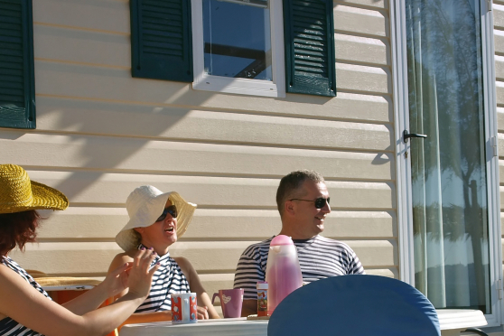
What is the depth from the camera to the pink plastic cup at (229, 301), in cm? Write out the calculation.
Edges: (211, 301), (242, 301)
True span across the line of sight ≈ 11.1 cm
Span in the image = 242 - 211 = 31 px
Focal length ≈ 790 px
Depth = focal length * true span / span in the image = 790 * 11.1 / 31 = 282.9 cm
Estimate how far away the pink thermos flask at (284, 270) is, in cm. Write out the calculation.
Edges: (283, 235), (269, 315)
True span across the line of sight ≈ 28.5 cm
Span in the image = sqrt((283 - 269)^2 + (315 - 235)^2) = 81 px
Depth = focal length * true span / span in the image = 790 * 28.5 / 81 = 278.0 cm
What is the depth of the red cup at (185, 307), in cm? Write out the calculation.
Edges: (183, 292), (183, 323)
True span across the line of sight ≈ 10.2 cm
Span in the image = 323 - 292 = 31 px
Depth = focal length * true span / span in the image = 790 * 10.2 / 31 = 259.9 cm
